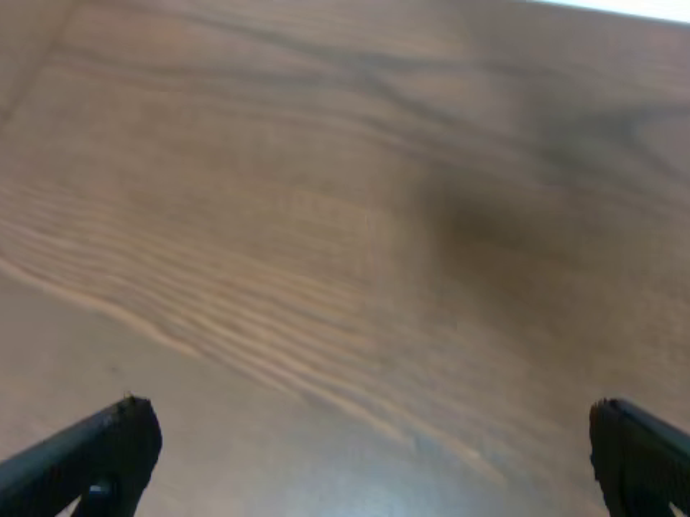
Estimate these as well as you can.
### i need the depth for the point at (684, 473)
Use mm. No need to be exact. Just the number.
63

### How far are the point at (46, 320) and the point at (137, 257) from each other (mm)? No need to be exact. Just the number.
87

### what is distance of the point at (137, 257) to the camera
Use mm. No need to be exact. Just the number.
377

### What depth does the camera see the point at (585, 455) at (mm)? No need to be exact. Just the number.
266

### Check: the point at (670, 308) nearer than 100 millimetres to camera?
no

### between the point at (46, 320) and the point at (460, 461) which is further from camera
point at (46, 320)

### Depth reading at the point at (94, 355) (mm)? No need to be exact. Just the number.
359

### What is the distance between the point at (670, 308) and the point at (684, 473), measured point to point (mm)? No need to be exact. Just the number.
265

